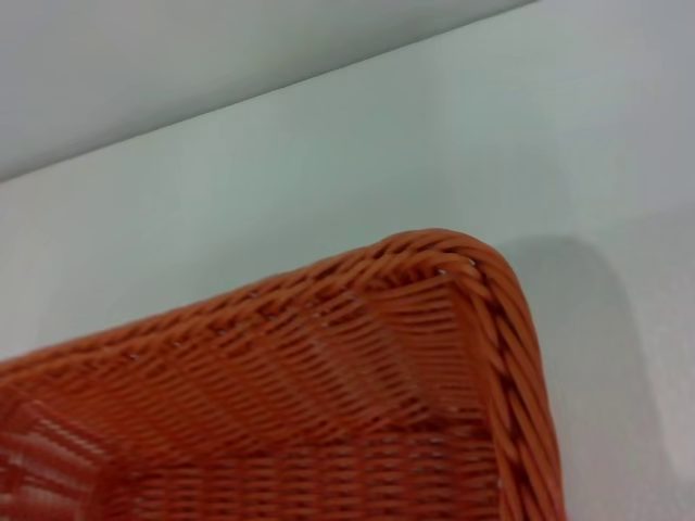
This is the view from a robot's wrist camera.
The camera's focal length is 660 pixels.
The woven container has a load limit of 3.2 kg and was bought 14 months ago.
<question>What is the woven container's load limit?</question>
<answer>Its load limit is 3.2 kg.</answer>
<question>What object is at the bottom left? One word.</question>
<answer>Basket</answer>
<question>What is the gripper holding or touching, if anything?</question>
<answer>No gripper is visible in the photo, and nothing is seen being held.</answer>
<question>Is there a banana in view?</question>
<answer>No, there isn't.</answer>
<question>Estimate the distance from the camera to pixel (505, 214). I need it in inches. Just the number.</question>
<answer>14.2</answer>
